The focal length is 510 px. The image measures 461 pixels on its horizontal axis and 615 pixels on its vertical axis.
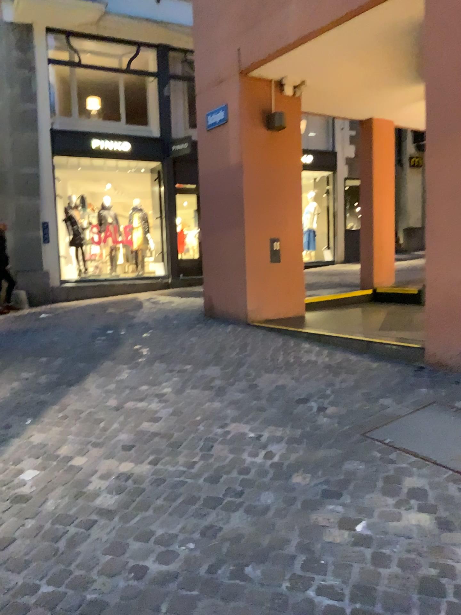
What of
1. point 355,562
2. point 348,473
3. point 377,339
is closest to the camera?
point 355,562

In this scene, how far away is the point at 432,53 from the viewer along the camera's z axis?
3865 millimetres

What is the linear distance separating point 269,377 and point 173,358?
1.10 m

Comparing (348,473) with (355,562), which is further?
(348,473)

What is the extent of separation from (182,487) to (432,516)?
1134 millimetres

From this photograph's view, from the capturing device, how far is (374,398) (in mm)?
3439

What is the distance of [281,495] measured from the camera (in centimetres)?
237

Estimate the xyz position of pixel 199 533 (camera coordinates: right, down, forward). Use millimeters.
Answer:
(-126, 968, 2131)

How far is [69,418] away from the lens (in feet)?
11.4

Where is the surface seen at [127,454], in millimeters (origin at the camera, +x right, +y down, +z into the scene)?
(-579, 867, 2896)

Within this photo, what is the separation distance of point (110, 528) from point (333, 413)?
159cm

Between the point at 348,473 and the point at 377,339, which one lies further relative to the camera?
the point at 377,339

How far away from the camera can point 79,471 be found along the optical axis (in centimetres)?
274

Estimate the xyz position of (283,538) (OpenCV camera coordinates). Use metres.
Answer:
(0.22, 0.95, 2.05)

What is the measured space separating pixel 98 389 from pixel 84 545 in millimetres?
1994

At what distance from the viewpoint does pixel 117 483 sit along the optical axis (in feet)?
8.48

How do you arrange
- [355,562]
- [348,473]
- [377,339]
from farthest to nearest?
[377,339] > [348,473] > [355,562]

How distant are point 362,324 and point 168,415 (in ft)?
7.43

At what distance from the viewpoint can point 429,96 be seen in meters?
3.90

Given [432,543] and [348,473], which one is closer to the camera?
[432,543]

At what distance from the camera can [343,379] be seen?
3.85 meters

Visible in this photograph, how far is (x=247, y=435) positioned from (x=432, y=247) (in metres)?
1.98

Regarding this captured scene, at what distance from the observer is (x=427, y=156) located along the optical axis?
12.8 feet
